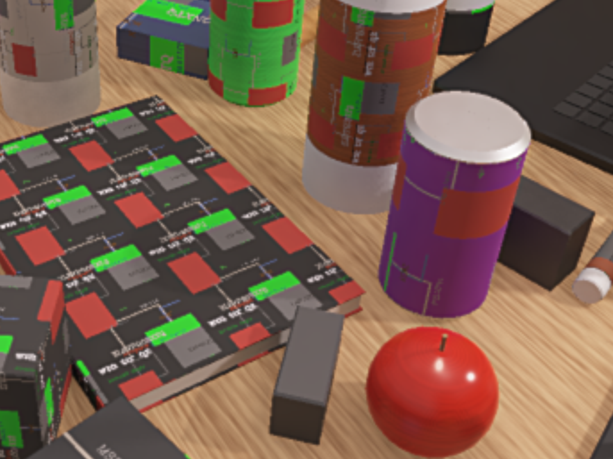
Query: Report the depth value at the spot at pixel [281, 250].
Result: 0.587 m
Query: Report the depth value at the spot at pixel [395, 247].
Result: 0.557 m
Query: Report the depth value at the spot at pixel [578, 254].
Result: 0.608 m
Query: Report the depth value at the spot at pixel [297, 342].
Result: 0.505 m
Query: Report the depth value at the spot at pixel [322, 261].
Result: 0.583 m
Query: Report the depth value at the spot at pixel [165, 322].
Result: 0.532 m
